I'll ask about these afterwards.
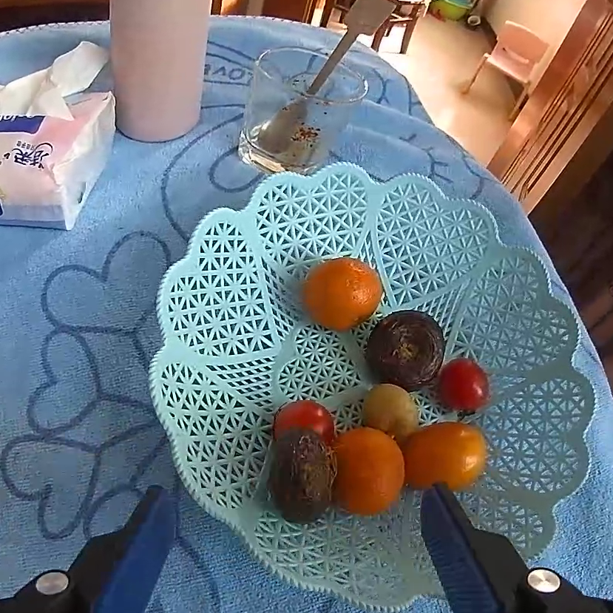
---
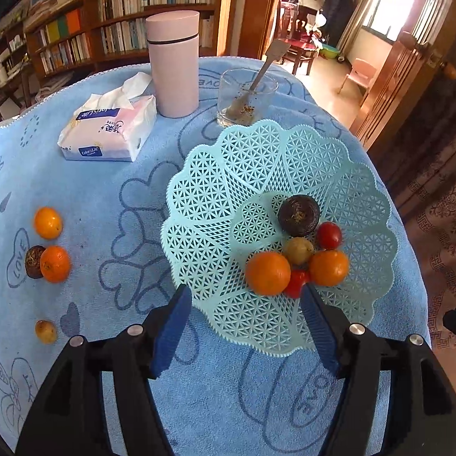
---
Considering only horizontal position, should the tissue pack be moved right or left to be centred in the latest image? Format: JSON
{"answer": "right"}
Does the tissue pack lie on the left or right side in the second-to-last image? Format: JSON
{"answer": "left"}
